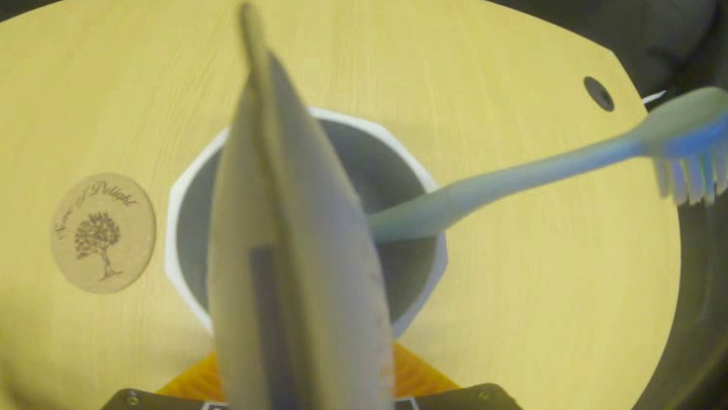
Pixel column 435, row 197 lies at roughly 3.1 in from the camera.
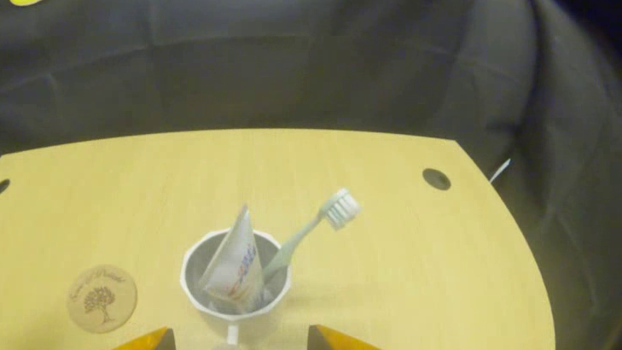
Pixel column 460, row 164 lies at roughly 20.9 in from the camera.
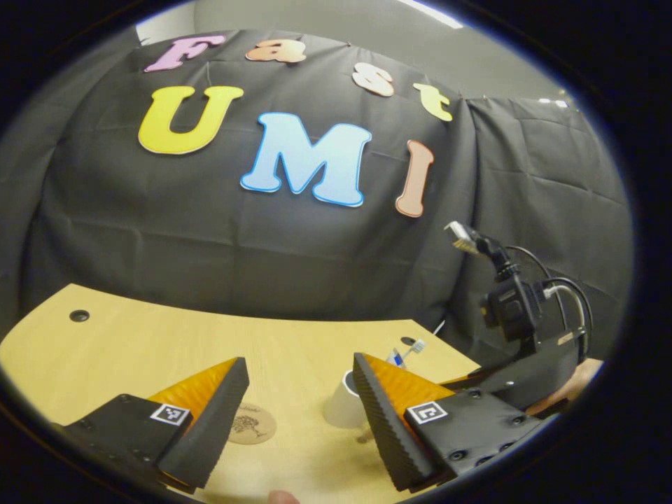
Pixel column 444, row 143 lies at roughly 37.4 in from the camera.
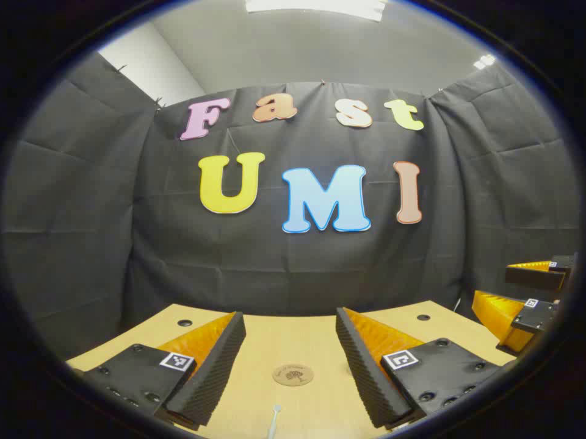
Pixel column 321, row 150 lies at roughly 38.5 in from the camera.
